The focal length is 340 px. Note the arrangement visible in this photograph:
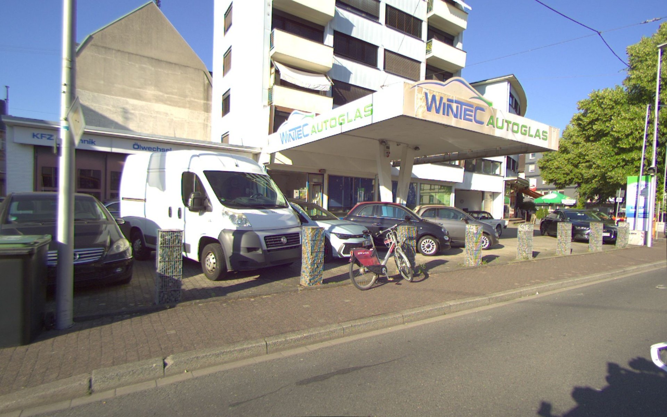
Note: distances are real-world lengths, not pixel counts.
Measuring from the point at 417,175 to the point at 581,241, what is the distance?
10.3m

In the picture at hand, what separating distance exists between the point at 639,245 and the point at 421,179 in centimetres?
1224

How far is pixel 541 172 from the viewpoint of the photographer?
47581 millimetres

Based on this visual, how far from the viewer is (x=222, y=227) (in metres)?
6.04

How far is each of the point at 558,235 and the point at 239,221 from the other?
10.3 metres

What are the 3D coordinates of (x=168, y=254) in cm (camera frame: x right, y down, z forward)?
(-237, 60, 484)

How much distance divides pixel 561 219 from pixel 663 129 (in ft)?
61.8

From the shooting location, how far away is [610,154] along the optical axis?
24.1 m

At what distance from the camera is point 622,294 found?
20.7ft

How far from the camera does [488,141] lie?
1388 cm

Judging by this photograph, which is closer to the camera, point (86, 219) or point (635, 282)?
point (86, 219)

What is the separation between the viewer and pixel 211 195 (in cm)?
629

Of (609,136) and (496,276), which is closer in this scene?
(496,276)

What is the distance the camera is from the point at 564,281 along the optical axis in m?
7.42

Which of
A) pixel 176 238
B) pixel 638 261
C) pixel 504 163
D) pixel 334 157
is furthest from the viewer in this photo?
pixel 504 163

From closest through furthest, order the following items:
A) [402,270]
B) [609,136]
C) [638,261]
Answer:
[402,270]
[638,261]
[609,136]

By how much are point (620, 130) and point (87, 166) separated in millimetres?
30510

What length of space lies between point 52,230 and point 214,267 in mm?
2596

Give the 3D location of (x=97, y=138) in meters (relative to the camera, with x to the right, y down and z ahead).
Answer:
(-9.72, -2.85, 13.95)

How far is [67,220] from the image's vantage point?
12.6ft

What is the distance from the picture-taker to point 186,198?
20.5ft

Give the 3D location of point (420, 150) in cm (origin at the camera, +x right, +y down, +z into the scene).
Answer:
(422, -289, 1704)

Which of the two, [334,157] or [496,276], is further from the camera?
[334,157]
